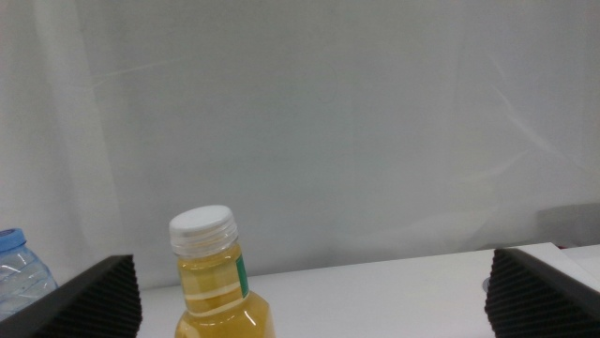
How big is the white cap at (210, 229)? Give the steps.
Physical size ~ 3.8 cm
Endpoints: (171, 239), (235, 223)
Size in the image = sqrt((235 - 171)**2 + (239 - 223)**2) = 66 px
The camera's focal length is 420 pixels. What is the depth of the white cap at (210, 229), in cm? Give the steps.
Depth = focal length * physical size / size in the image = 420 * 3.8 / 66 = 24.2 cm
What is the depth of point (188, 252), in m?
0.239
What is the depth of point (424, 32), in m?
0.520
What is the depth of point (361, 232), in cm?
60.1
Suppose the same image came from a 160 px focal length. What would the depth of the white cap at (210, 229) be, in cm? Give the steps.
Depth = focal length * physical size / size in the image = 160 * 3.8 / 66 = 9.2 cm
